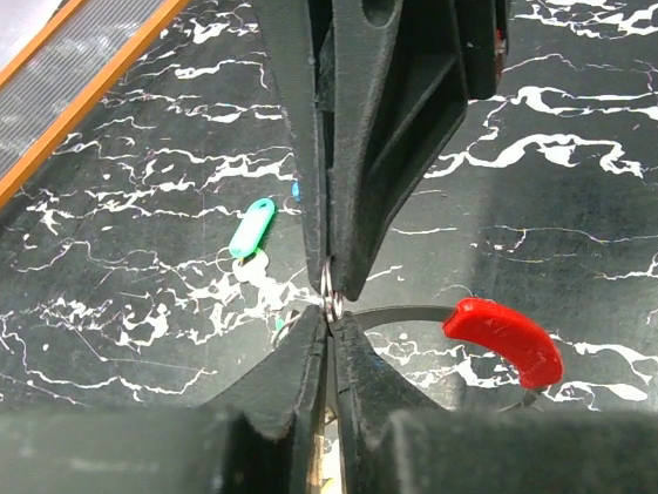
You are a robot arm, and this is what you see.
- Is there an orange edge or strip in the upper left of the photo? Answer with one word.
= Yes
- distance camera the small green-tagged key at 252,228
I need it in millimeters.
= 351
- Work out how far the point at 104,124 is from the camera's viewpoint. I need it in millimeters.
= 490
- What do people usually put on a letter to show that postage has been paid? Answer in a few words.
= A postage stamp
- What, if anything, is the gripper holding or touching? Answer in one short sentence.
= The gripper is pinching a small metal ring between its tips.
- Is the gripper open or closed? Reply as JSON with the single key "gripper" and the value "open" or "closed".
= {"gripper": "closed"}
- How far does the black marbled table at 599,148 lie from the point of view of this shot in millimeters?
= 288
